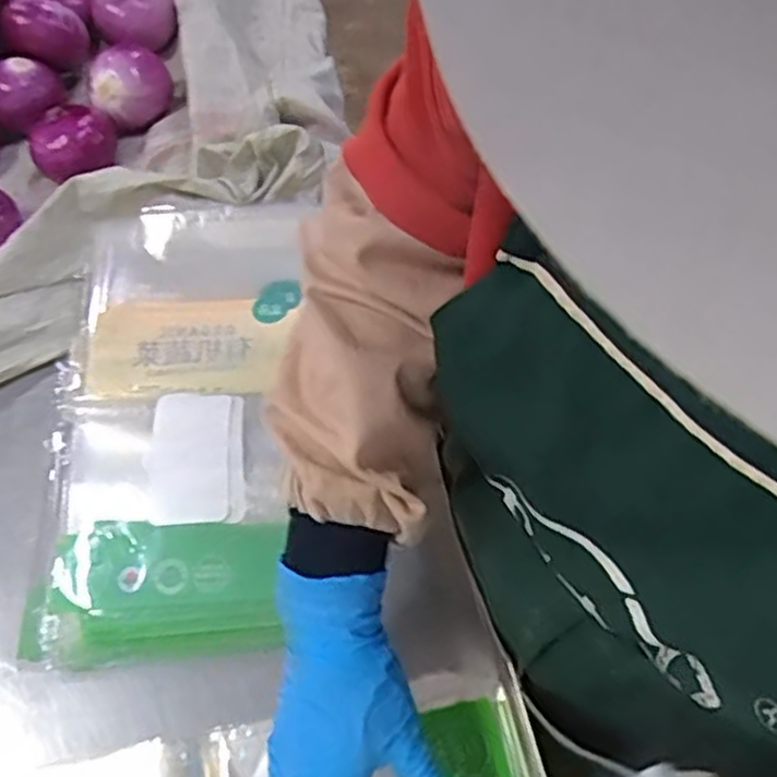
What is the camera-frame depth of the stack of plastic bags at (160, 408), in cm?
61.4
